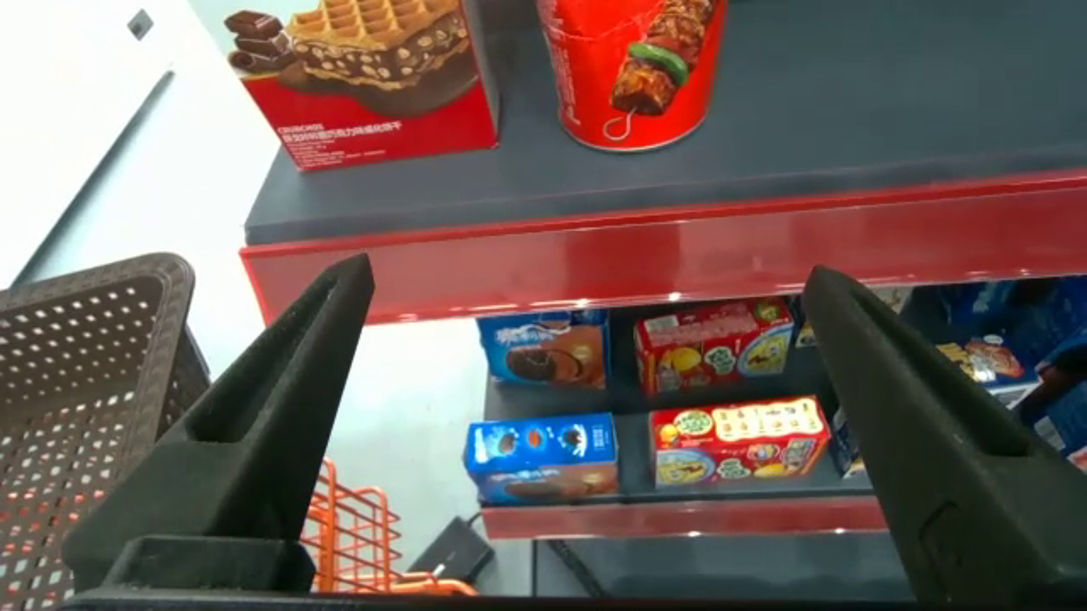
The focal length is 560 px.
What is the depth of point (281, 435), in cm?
8.3
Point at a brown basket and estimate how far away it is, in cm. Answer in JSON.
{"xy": [104, 370], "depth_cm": 36.5}
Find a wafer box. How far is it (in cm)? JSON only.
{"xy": [364, 73], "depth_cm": 22.1}
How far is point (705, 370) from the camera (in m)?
0.58
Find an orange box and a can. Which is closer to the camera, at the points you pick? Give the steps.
Orange box: at (741, 440), depth ≈ 48.9 cm
Can: at (632, 48), depth ≈ 20.4 cm
Depths: 20.4 < 48.9
Closer to the camera: can
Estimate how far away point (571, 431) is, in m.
0.50
